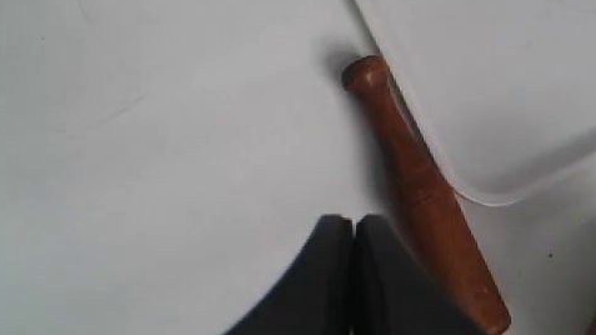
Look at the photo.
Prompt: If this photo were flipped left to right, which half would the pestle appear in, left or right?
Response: left

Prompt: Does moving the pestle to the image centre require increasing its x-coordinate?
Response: no

